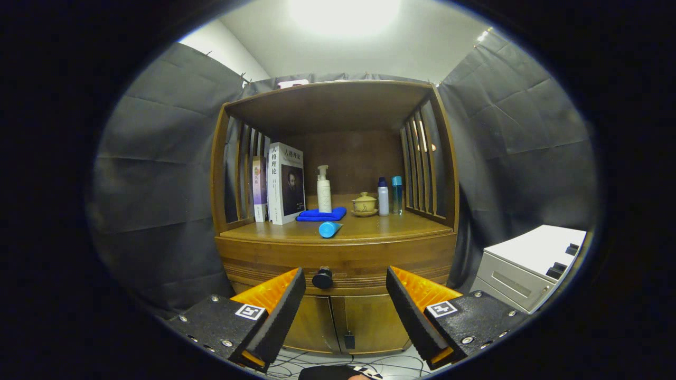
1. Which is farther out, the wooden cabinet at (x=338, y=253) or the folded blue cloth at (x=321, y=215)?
the folded blue cloth
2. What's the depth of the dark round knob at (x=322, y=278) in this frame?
Roughly 10.9 in.
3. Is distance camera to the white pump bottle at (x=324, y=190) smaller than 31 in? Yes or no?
yes
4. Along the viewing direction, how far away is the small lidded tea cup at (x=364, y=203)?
Somewhere near 21.1 in.
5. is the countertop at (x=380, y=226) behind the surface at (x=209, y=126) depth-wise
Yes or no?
no
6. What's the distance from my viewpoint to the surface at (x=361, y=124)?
About 22.9 in from the camera.
